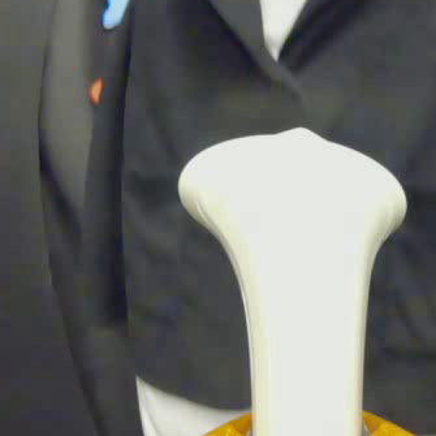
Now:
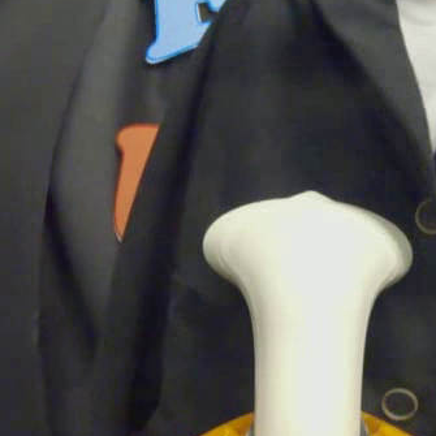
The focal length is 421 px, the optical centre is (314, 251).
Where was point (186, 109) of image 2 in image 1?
[120, 67]
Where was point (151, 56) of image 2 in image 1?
[107, 22]
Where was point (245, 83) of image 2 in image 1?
[151, 34]
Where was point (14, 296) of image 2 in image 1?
[26, 246]
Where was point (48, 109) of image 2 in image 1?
[26, 84]
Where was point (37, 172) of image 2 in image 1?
[26, 137]
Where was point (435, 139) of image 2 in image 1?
[279, 44]
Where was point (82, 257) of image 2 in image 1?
[78, 201]
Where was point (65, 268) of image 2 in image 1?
[66, 214]
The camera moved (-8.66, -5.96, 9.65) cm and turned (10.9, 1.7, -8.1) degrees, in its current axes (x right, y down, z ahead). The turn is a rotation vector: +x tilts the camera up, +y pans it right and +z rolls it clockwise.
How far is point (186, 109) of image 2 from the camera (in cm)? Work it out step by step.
Same point in image 1: (120, 67)
Lens distortion: too large to triangulate
Estimated depth ≈ 28.2 cm
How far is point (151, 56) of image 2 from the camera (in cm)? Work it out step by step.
Same point in image 1: (107, 22)
Lens distortion: too large to triangulate
Estimated depth ≈ 71.2 cm
